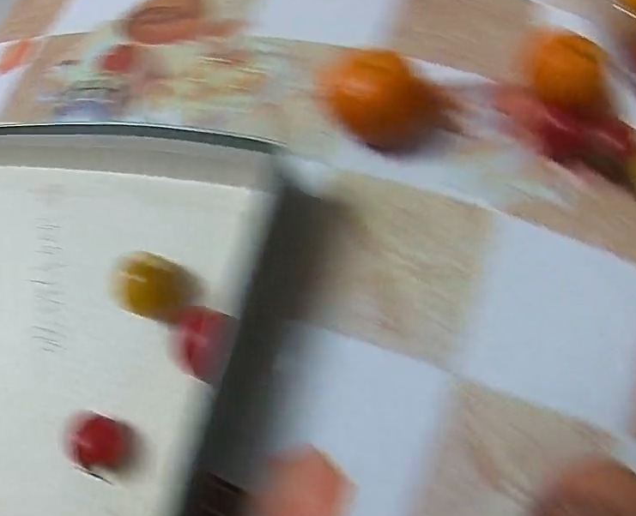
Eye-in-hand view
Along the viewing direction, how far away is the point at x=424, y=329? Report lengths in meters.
I'd say 0.179 m.

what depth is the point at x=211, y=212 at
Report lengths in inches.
8.1 in, roughly.

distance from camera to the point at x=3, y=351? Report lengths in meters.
I'd estimate 0.199 m.

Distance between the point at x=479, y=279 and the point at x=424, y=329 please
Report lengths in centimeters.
2.7 cm

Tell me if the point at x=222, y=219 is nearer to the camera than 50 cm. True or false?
True.

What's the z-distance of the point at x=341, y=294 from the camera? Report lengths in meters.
It's roughly 0.188 m from the lens.

